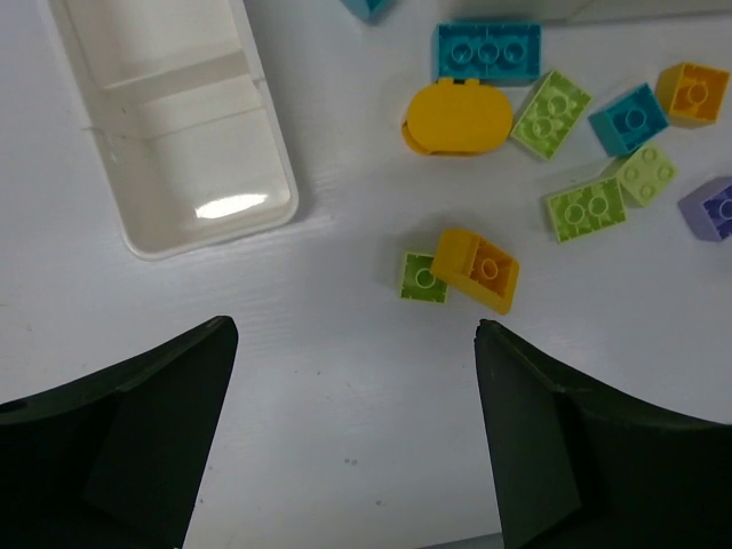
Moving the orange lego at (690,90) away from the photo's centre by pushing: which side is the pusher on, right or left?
Left.
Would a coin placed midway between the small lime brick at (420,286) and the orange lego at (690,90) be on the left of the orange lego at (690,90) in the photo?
Yes.
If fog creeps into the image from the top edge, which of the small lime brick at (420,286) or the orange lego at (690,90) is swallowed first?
The orange lego.
